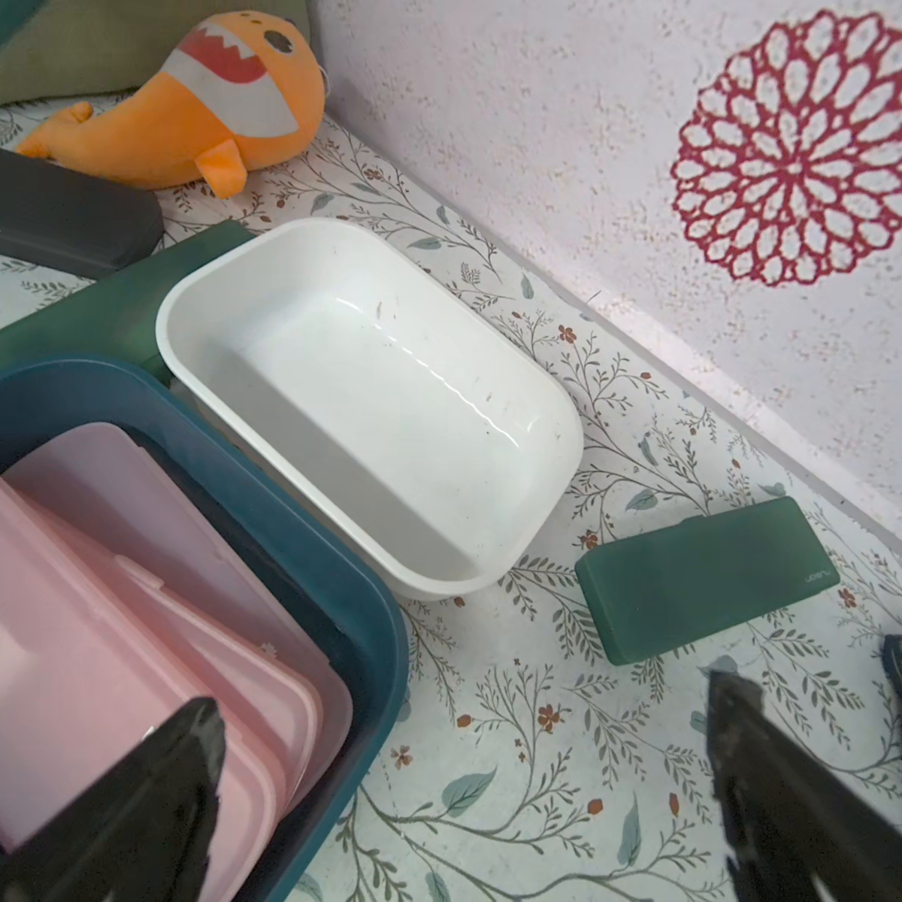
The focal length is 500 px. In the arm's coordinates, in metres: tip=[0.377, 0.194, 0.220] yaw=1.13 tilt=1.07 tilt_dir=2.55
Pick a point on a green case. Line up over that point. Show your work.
Green case: at (703, 576)
Going straight down, the gripper lands at: (366, 773)
Gap right in the image: about 0.218 m
Gap up in the image: about 0.110 m
Image right, in the arm's axes = (cos(yaw), sin(yaw)) = (cos(1.13), sin(1.13)) = (0.427, 0.904)
Image up, in the arm's axes = (-sin(yaw), cos(yaw)) = (-0.904, 0.427)
Move = gap right * image right + gap up * image up = 0.218 * (0.427, 0.904) + 0.110 * (-0.904, 0.427) = (-0.006, 0.244) m
New position = tip + move = (0.377, 0.194) + (-0.006, 0.244) = (0.371, 0.438) m
Length of the move = sqrt((-0.006)^2 + 0.244^2) = 0.244 m
Lined up before the move (within 0.02 m)? 0.244 >= 0.02, so no
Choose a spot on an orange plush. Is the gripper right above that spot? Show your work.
Orange plush: at (210, 103)
Going straight down, the gripper lands at: (366, 773)
Gap right in the image: about -0.168 m
Gap up in the image: about 0.396 m
Image right, in the arm's axes = (cos(yaw), sin(yaw)) = (cos(1.13), sin(1.13)) = (0.427, 0.904)
Image up, in the arm's axes = (-sin(yaw), cos(yaw)) = (-0.904, 0.427)
Move = gap right * image right + gap up * image up = -0.168 * (0.427, 0.904) + 0.396 * (-0.904, 0.427) = (-0.430, 0.017) m
New position = tip + move = (0.377, 0.194) + (-0.430, 0.017) = (-0.053, 0.211) m
Length of the move = sqrt((-0.430)^2 + 0.017^2) = 0.430 m
Lined up (within 0.02 m)? 0.430 >= 0.02, so no
